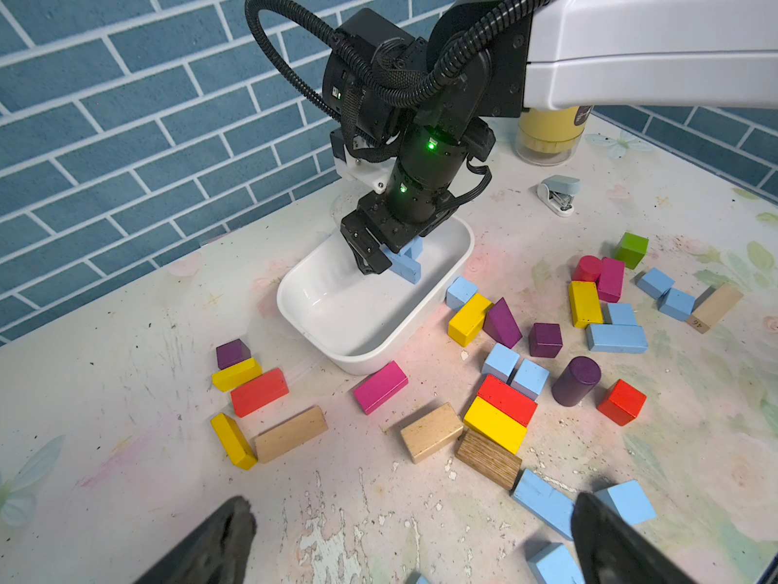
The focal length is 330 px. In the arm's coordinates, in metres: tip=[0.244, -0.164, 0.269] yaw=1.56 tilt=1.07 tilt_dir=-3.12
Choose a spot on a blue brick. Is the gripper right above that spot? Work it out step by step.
Blue brick: at (543, 501)
Where the gripper would land: (422, 536)
Error right in the image ≈ 0.113 m
Error up in the image ≈ 0.024 m
Image right, in the arm's axes = (cos(yaw), sin(yaw)) = (cos(1.56), sin(1.56)) = (0.011, 1.000)
Image up, in the arm's axes = (-sin(yaw), cos(yaw)) = (-1.000, 0.011)
Move = error right × image right + error up × image up = 0.113 × (0.011, 1.000) + 0.024 × (-1.000, 0.011) = (-0.023, 0.113) m
Goal = tip + move = (0.244, -0.164) + (-0.023, 0.113) = (0.221, -0.051) m
Length of the move = √((-0.023)² + 0.113²) = 0.115 m
Lined up (within 0.02 m)? 0.115 ≥ 0.02, so no
